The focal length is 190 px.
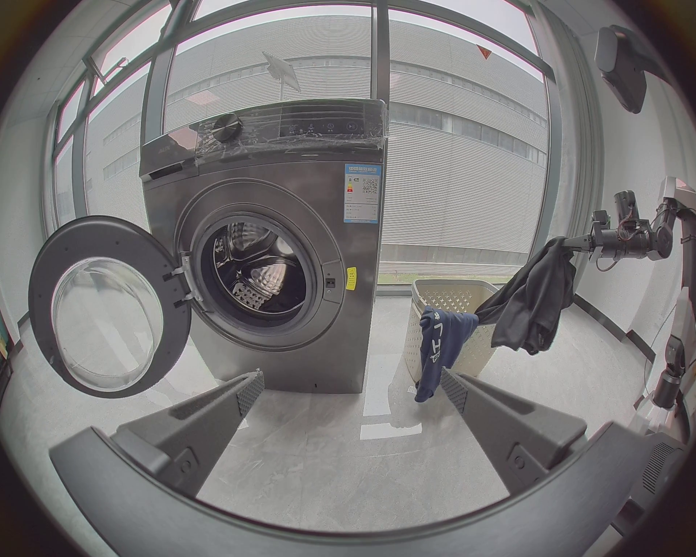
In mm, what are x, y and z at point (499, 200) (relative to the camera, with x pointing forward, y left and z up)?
(1078, -1099, 569)

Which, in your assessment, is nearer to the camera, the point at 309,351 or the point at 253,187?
the point at 253,187

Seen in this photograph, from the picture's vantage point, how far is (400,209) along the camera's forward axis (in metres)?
1.109

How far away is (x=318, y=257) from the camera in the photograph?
0.404 meters

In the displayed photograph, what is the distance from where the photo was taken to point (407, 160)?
0.981 metres

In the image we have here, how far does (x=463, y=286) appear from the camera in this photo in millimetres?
731

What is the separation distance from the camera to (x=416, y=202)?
1.094 m

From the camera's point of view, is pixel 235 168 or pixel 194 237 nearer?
pixel 235 168

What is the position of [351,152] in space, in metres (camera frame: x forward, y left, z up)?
(0.299, -0.006, 0.225)

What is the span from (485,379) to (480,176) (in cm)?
121.6

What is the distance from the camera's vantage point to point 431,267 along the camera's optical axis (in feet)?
4.243

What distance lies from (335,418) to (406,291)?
92.9 cm

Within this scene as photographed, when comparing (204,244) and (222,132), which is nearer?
(222,132)

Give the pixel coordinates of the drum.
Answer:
[254, 273]

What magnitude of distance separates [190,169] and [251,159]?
0.503ft

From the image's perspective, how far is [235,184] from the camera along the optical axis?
32.0 cm

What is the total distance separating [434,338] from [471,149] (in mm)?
1230

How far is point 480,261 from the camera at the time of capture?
4.228 ft
